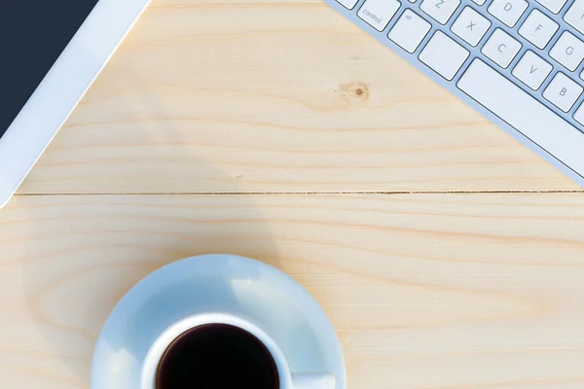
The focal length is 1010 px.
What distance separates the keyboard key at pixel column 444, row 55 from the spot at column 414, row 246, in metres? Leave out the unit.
0.094
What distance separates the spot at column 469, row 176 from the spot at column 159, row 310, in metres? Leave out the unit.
0.163
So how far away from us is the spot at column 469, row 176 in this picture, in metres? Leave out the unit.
0.496
